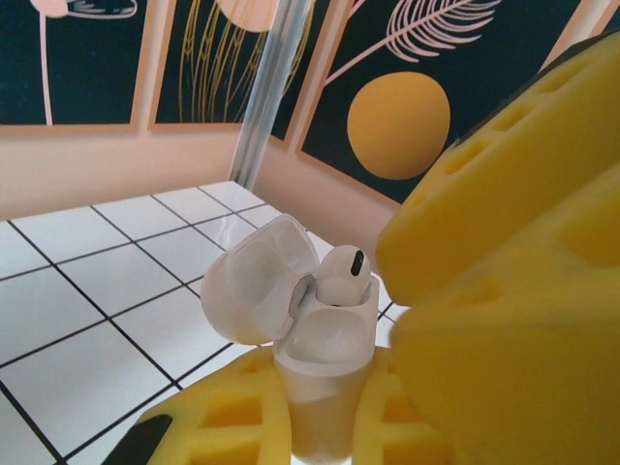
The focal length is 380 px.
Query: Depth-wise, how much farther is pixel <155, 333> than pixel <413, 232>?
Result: 31.6 cm
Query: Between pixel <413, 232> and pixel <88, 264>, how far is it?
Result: 45.5 cm
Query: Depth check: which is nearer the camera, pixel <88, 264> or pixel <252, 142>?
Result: pixel <88, 264>
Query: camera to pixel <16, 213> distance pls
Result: 47.1 cm
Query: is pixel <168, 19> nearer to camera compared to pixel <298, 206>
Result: yes
